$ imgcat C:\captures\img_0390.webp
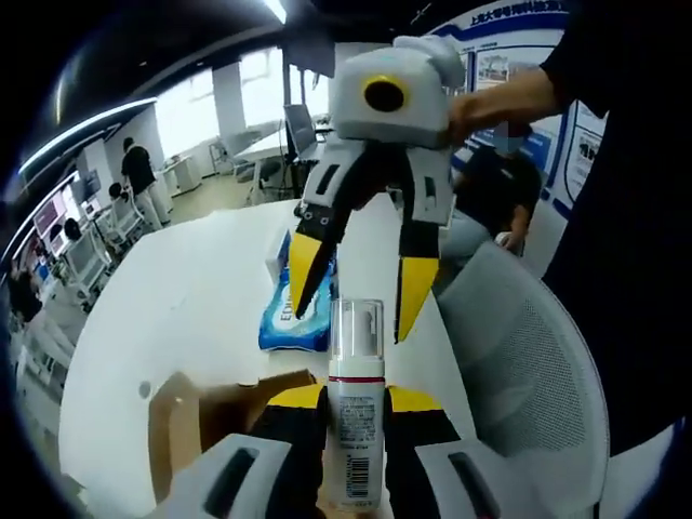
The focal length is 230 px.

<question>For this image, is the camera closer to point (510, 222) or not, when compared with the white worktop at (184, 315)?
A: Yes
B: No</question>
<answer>B: No</answer>
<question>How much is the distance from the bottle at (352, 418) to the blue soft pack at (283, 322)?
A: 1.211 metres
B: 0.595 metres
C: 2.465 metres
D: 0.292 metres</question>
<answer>D: 0.292 metres</answer>
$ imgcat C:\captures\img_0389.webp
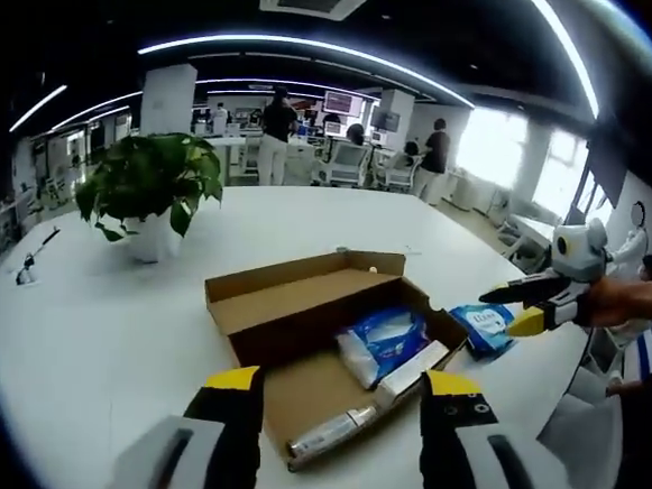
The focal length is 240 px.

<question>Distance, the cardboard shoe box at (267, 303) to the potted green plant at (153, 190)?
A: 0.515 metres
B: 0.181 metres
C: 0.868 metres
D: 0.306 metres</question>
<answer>D: 0.306 metres</answer>
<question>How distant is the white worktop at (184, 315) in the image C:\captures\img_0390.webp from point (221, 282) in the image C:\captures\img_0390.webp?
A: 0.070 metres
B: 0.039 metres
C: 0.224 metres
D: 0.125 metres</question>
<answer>D: 0.125 metres</answer>
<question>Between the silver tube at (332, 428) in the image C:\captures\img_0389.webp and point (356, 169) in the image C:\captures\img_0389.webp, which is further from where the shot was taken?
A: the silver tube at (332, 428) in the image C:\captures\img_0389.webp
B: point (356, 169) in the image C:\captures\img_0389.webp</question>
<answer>B: point (356, 169) in the image C:\captures\img_0389.webp</answer>
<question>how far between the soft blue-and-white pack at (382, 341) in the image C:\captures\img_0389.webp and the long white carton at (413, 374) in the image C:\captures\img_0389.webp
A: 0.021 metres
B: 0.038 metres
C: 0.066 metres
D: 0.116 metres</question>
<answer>C: 0.066 metres</answer>
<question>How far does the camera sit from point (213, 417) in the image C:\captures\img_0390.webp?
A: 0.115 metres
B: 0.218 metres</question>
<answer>B: 0.218 metres</answer>
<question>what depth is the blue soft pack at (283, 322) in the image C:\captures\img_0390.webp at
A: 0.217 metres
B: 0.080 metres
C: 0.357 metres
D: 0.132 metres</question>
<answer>C: 0.357 metres</answer>
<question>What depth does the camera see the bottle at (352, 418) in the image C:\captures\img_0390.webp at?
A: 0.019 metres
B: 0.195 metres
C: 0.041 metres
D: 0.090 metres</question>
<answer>D: 0.090 metres</answer>
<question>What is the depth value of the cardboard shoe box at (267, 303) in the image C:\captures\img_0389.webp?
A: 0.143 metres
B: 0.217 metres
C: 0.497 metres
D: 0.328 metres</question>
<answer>D: 0.328 metres</answer>
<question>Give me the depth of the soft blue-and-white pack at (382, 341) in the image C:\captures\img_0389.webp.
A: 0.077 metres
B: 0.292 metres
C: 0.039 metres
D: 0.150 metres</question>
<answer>B: 0.292 metres</answer>
